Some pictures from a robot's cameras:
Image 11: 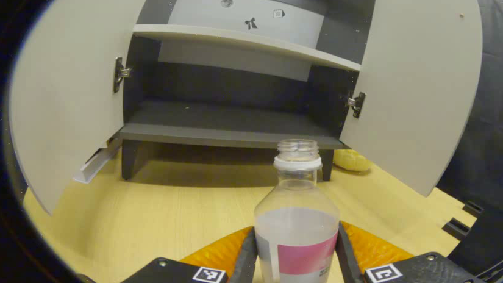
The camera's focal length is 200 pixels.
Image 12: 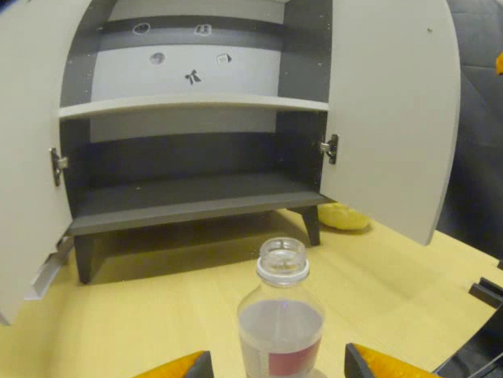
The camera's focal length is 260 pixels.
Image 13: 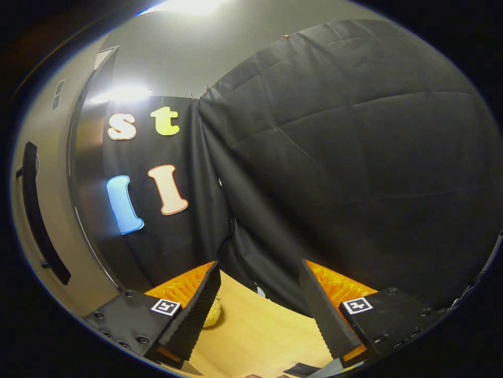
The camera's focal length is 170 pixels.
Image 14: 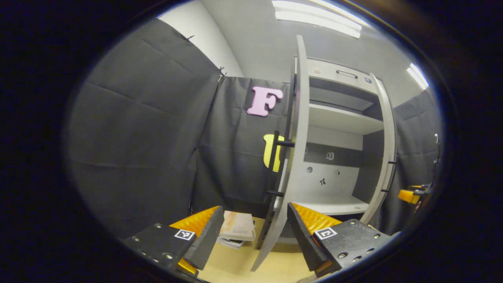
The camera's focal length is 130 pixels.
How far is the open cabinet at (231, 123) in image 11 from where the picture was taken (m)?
0.428 metres
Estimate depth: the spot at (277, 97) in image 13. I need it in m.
0.585 metres
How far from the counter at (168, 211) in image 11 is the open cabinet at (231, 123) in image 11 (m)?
0.249 metres
